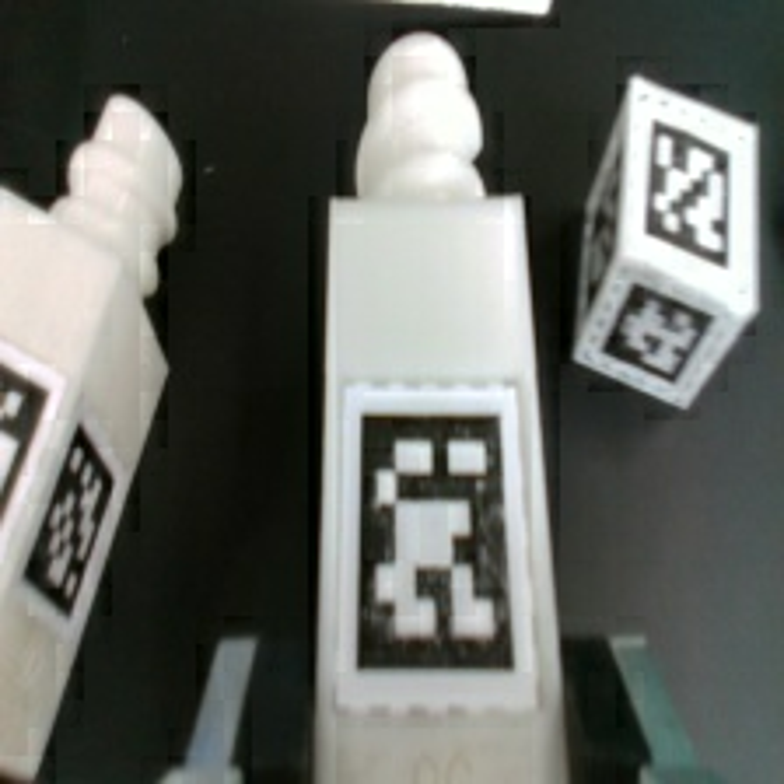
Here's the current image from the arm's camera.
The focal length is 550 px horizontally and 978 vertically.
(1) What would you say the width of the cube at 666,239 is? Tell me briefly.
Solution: Close to 1.7 inches.
